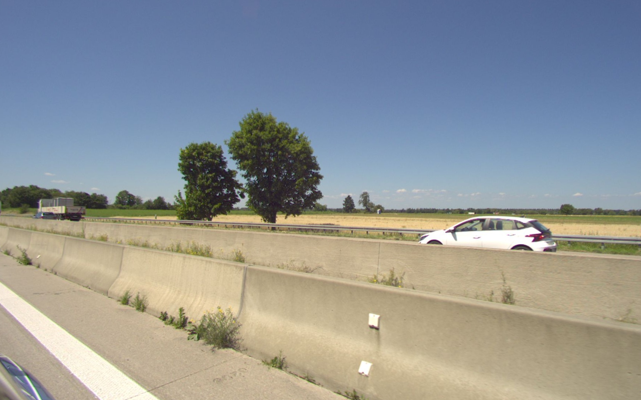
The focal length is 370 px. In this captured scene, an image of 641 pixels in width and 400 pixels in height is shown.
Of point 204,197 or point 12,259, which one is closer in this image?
point 12,259

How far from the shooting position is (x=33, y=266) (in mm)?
9598

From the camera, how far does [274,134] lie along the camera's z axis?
3479 centimetres

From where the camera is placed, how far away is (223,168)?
151ft

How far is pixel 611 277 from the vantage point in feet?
12.1

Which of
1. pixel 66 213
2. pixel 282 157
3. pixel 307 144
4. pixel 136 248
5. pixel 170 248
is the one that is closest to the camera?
pixel 170 248

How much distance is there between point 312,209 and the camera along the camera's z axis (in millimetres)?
37394

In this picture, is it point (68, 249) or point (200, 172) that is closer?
point (68, 249)

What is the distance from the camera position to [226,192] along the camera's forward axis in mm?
48539

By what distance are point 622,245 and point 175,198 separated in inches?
1925

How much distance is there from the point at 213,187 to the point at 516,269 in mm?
42796

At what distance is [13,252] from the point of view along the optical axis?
11623 millimetres

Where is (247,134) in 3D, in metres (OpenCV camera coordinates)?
(-7.03, -6.08, 35.49)

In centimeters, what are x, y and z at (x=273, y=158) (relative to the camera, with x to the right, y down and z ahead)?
(-456, -387, 3568)

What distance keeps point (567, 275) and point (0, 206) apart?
326 feet

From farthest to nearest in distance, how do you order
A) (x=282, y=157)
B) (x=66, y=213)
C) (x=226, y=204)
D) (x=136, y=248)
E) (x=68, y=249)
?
(x=66, y=213), (x=226, y=204), (x=282, y=157), (x=136, y=248), (x=68, y=249)

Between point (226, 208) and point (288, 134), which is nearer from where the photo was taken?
point (288, 134)

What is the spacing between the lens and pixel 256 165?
35758 millimetres

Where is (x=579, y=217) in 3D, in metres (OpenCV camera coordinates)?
(6.78, 0.43, 9.63)

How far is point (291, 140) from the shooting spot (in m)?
36.7

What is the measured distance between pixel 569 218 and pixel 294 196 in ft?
113

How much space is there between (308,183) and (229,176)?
1465 cm

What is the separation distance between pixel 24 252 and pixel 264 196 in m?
27.8
